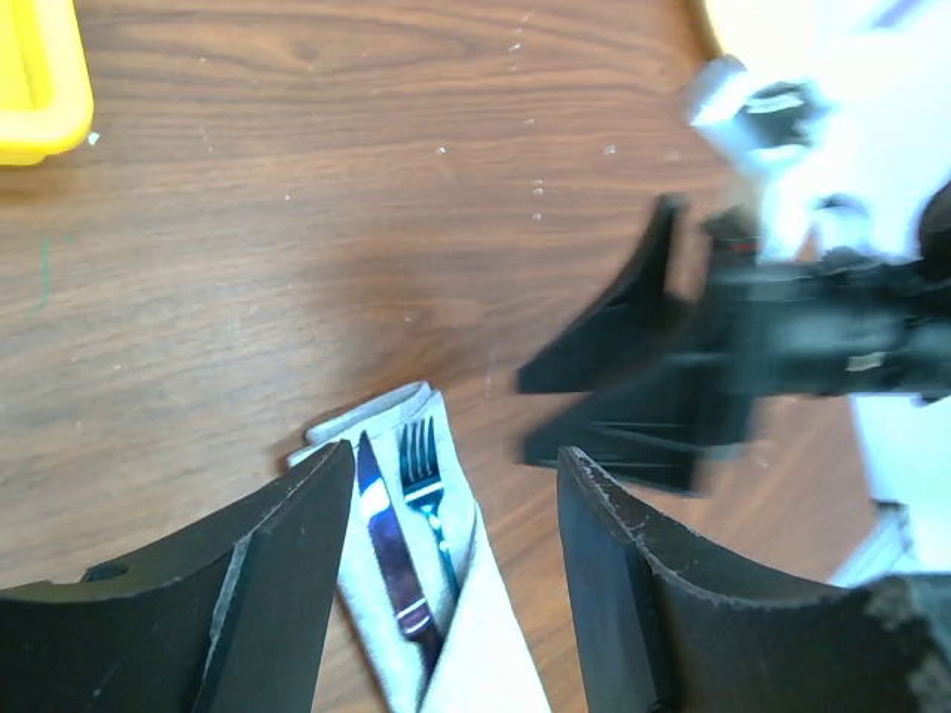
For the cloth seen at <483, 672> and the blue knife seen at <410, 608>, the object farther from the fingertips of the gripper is the cloth.
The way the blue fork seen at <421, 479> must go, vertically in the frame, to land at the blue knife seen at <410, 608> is down.
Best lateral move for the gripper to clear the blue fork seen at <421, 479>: right.
